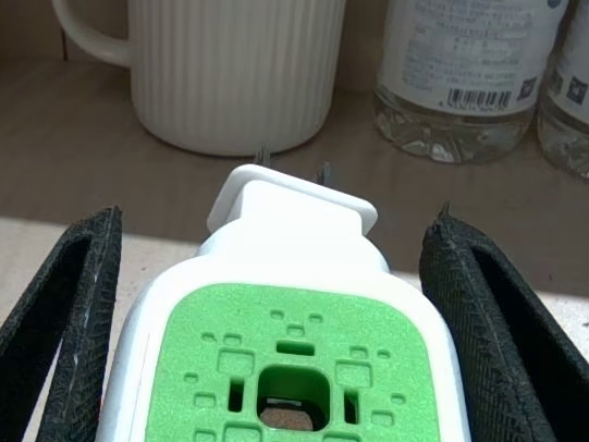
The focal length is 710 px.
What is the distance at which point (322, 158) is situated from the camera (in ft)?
1.075

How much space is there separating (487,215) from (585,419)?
0.715ft

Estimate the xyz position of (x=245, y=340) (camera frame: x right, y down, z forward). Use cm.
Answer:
(-0.6, 1.5, 8.6)

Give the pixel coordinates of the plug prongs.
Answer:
(262, 156)

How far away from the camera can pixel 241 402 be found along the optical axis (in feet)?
0.271

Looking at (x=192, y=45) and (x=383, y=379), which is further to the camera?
(x=192, y=45)

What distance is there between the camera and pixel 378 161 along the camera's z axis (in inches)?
12.92

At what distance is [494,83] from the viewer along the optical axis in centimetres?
31.3

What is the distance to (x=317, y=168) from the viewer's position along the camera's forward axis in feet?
1.047

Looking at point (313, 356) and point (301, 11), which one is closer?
point (313, 356)

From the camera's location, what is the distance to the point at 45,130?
12.61 inches

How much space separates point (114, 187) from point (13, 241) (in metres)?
0.051

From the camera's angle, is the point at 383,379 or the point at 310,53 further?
the point at 310,53

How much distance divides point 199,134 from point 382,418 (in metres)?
0.244

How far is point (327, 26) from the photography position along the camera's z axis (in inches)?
12.23

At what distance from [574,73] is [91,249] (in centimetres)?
26.8

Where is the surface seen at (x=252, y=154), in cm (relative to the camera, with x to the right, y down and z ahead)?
(-2.0, -2.9, 31.8)

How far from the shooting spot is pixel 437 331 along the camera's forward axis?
0.094 metres
